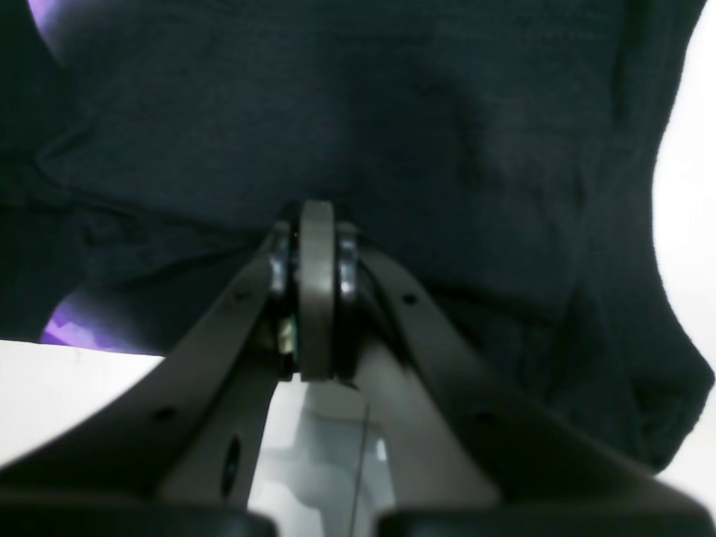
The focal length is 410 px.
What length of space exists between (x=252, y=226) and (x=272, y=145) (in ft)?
0.102

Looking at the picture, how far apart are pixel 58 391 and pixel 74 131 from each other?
0.363 ft

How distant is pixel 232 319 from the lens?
0.256 feet

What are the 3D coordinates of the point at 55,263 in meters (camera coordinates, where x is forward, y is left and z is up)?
(0.159, 0.126, 0.002)

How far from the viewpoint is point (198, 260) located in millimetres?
155

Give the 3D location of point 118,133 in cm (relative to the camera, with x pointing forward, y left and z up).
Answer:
(15.1, 9.3, 5.3)

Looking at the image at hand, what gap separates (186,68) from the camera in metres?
0.149

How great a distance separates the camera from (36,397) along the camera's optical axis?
17.1 centimetres

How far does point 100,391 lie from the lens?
0.534 ft

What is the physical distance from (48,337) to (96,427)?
14.9 centimetres

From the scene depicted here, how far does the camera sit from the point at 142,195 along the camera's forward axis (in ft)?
0.489

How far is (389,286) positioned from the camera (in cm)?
8.8

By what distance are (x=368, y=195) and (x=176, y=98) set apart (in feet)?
0.269

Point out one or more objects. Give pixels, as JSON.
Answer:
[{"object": "cloth", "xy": [367, 112]}]

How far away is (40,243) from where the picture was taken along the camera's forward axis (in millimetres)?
159

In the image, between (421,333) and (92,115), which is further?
(92,115)

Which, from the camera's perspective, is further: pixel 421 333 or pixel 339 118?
pixel 339 118
